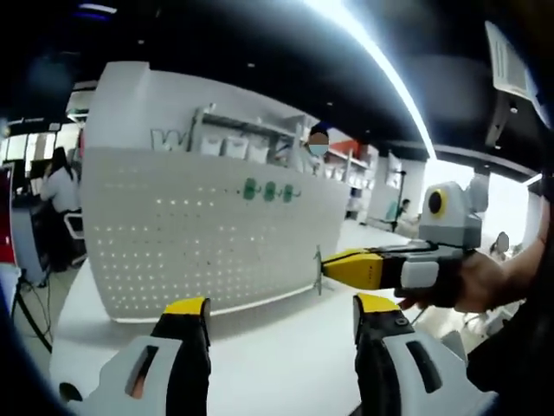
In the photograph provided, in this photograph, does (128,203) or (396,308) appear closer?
(396,308)

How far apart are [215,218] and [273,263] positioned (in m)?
0.205

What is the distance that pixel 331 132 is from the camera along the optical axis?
3.843 metres

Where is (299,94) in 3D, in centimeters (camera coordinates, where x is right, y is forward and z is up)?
(33.7, 271.3, 204.0)

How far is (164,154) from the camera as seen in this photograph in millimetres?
260

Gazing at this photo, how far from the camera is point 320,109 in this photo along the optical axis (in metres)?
3.140

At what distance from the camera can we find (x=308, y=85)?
8.010 feet

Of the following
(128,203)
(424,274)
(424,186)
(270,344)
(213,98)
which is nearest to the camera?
(424,274)

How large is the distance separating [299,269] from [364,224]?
5.801ft

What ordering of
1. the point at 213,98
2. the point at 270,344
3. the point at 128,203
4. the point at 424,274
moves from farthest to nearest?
the point at 213,98 → the point at 270,344 → the point at 128,203 → the point at 424,274

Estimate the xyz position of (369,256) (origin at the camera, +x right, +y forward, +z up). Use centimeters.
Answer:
(6.9, 12.7, -3.4)

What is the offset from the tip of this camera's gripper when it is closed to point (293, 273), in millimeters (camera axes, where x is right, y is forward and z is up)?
(45, 401, -131)

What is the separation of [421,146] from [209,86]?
507.3 cm

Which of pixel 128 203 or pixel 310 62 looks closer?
pixel 128 203

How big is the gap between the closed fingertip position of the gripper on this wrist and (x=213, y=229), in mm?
260

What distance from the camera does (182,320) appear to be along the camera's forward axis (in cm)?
7.4

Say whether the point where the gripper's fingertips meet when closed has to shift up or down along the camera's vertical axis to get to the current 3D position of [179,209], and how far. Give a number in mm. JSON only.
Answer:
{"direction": "up", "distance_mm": 55}

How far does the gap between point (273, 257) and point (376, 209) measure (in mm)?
5016

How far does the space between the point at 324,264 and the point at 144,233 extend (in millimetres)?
308

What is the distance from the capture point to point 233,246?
38.5 cm

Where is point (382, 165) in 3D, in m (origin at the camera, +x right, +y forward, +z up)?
(3.010, 4.697, 1.350)

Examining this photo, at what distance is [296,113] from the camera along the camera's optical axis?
3.254 m

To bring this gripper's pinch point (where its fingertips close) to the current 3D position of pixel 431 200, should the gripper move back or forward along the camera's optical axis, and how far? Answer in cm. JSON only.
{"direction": "forward", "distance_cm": 1.8}

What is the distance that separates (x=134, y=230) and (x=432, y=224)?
434 millimetres

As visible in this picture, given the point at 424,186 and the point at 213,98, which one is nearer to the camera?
the point at 213,98

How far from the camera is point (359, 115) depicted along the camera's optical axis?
313.7 cm

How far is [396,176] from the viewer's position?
1.923m
